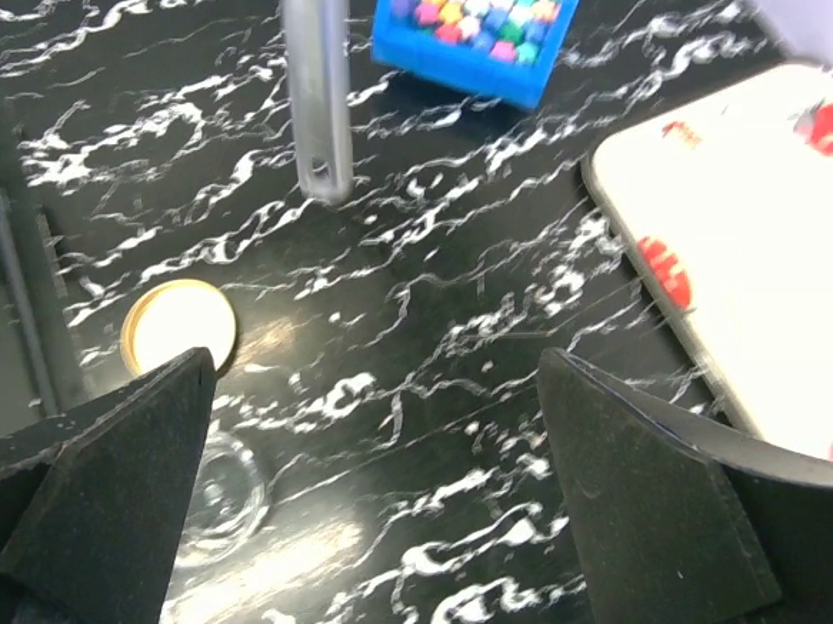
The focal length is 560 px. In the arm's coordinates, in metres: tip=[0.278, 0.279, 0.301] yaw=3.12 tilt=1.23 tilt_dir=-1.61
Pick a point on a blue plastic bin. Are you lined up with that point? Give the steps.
Blue plastic bin: at (453, 66)
Going straight down, the gripper lands at: (367, 450)
Error right in the picture ≈ 0.072 m
Error up in the picture ≈ 0.311 m
Picture right, in the arm's axes = (cos(yaw), sin(yaw)) = (cos(3.12), sin(3.12)) = (-1.000, 0.022)
Picture up, in the arm's axes = (-sin(yaw), cos(yaw)) = (-0.022, -1.000)
Move = error right × picture right + error up × picture up = 0.072 × (-1.000, 0.022) + 0.311 × (-0.022, -1.000) = (-0.079, -0.309) m
New position = tip + move = (0.278, 0.279) + (-0.079, -0.309) = (0.199, -0.030) m
Distance to move = √((-0.079)² + (-0.309)²) = 0.319 m
Lined up (within 0.02 m)? 0.319 ≥ 0.02, so no
